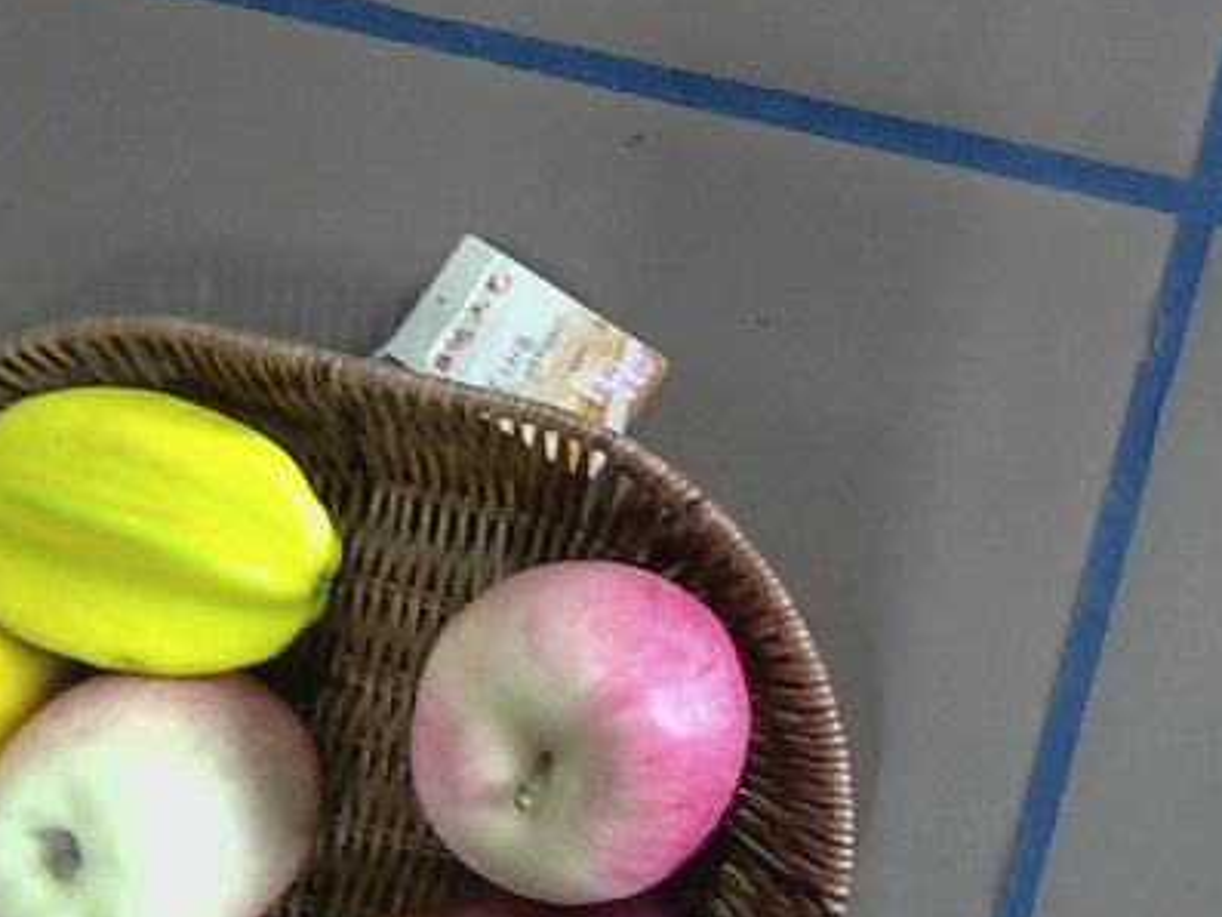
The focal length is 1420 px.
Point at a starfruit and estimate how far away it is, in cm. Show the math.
Position in the image: (127, 527)
Endpoints: (92, 664), (180, 399)
Size in pixels = √((180 - 92)² + (664 - 399)²) = 279 px
Actual size ≈ 7.2 cm
Depth = focal length · actual size / size in pixels = 1420 · 7.2 / 279 = 36.6 cm
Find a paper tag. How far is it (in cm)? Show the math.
Position in the image: (490, 321)
Endpoints: (424, 293), (628, 420)
Size in pixels = √((628 - 424)² + (420 - 293)²) = 240 px
Actual size ≈ 7.1 cm
Depth = focal length · actual size / size in pixels = 1420 · 7.1 / 240 = 42.0 cm
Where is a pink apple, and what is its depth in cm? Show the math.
Position in the image: (580, 706)
Endpoints: (410, 730), (749, 730)
Size in pixels = 749 - 410 = 339 px
Actual size ≈ 8.1 cm
Depth = focal length · actual size / size in pixels = 1420 · 8.1 / 339 = 33.9 cm
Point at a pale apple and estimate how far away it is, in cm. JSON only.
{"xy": [149, 807], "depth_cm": 34.8}
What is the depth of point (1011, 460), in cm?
39.6
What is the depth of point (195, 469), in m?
0.37
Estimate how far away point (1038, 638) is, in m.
0.40
